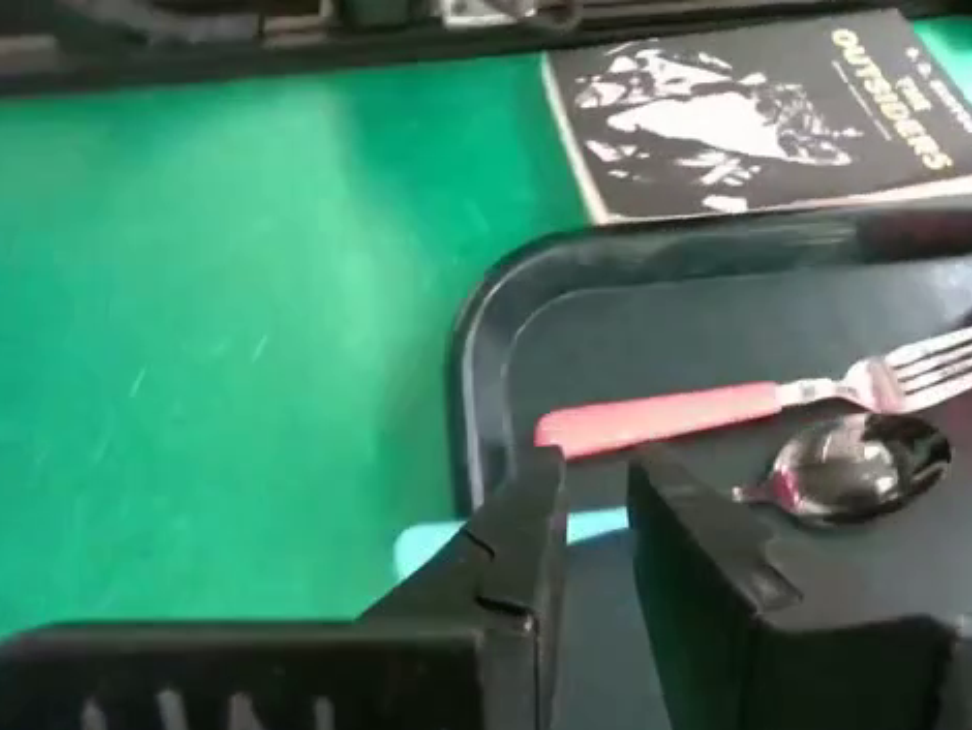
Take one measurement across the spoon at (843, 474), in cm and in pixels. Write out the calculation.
True span: about 3.9 cm
Edges: (826, 423), (859, 521)
Span in pixels = sqrt((859 - 826)^2 + (521 - 423)^2) = 103 px
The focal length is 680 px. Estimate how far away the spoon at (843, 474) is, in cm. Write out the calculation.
Distance from the camera = focal length * true span / span in pixels = 680 * 3.9 / 103 = 25.7 cm
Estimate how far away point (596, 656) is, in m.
0.225
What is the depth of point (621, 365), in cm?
28.1
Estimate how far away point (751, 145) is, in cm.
32.4
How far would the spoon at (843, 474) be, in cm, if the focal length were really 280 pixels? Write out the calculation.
Distance from the camera = focal length * true span / span in pixels = 280 * 3.9 / 103 = 10.6 cm
